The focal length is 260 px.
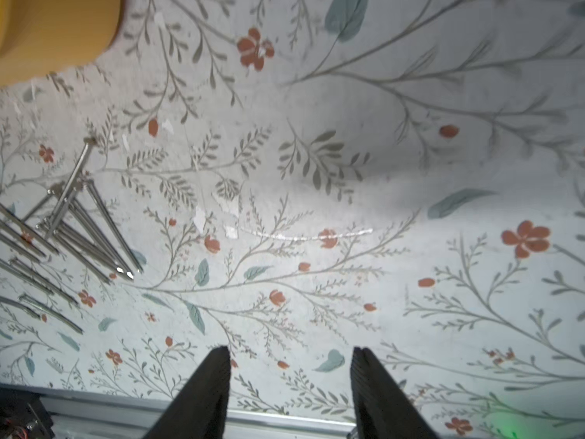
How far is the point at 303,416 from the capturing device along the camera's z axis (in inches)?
8.74

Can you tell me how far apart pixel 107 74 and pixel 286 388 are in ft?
0.81

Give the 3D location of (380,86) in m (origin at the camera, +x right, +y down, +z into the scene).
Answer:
(0.043, -0.061, 0.127)

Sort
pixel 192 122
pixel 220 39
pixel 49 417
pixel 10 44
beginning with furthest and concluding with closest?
pixel 49 417 → pixel 192 122 → pixel 220 39 → pixel 10 44

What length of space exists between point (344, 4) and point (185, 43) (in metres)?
0.09

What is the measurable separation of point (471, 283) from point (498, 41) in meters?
0.11

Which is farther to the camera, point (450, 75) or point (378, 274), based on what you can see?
point (378, 274)

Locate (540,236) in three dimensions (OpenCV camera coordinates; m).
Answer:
(0.126, 0.008, 0.131)

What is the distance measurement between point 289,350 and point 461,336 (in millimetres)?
116

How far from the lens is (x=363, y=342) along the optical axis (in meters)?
0.18

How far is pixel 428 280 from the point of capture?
155 millimetres

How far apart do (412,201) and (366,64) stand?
69 mm

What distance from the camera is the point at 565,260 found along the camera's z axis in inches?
5.22

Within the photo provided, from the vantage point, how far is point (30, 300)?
271mm

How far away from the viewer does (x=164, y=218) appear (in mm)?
190

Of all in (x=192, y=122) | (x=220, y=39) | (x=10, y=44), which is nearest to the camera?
(x=10, y=44)

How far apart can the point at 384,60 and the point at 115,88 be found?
0.16 m

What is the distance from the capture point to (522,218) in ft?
0.43

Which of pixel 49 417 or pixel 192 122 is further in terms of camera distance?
pixel 49 417

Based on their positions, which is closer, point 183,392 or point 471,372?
point 183,392

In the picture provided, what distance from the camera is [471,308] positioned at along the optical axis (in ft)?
0.50

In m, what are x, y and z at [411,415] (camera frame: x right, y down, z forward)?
(0.029, 0.044, 0.064)

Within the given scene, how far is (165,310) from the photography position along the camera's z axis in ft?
0.73
